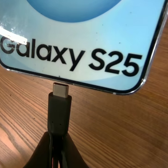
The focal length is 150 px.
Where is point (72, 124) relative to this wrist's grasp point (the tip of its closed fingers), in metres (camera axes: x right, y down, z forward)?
(-0.008, 0.057, 0.252)

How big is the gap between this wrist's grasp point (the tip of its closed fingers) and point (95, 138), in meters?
0.25

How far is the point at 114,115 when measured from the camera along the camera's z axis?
0.33 metres

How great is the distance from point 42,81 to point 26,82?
0.05 m

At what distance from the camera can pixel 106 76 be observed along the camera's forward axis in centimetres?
6.3

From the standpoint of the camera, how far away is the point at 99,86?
0.06 m

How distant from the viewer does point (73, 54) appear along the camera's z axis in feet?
0.20

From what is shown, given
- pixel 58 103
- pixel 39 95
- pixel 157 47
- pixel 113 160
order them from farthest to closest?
1. pixel 39 95
2. pixel 157 47
3. pixel 113 160
4. pixel 58 103

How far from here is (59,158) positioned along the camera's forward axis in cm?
9.0

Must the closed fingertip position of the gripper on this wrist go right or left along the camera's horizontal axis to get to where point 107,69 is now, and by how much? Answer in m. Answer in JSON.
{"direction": "right", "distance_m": 0.026}

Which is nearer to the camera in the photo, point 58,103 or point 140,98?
point 58,103

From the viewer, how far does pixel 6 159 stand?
14.04 inches

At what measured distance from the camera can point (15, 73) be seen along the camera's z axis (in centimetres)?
41.7

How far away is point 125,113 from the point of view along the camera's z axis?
0.33 metres

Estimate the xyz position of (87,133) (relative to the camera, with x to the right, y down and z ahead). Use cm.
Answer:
(0.7, 10.6, 33.4)

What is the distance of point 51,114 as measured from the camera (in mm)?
85

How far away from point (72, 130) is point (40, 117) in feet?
0.29

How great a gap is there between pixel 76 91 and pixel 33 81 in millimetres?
126

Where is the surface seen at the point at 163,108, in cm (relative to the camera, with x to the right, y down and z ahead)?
(14.9, 4.8, 31.9)

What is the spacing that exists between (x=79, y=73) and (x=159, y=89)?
30.6 cm

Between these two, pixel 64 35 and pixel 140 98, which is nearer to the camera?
pixel 64 35

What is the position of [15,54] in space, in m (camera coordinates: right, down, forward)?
(-0.031, -0.013, 0.064)

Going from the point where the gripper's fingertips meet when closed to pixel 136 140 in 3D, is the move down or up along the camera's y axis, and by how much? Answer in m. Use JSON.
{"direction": "down", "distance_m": 0.074}

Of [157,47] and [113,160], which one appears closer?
[113,160]

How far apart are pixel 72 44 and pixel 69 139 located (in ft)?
0.16

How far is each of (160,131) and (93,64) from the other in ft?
0.98

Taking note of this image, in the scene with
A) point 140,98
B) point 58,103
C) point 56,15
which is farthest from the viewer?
point 140,98
